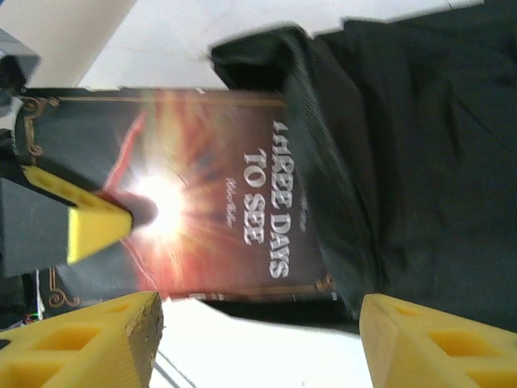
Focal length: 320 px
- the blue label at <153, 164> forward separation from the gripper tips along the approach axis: not found
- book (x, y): <218, 202>
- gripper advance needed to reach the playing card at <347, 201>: no playing card visible
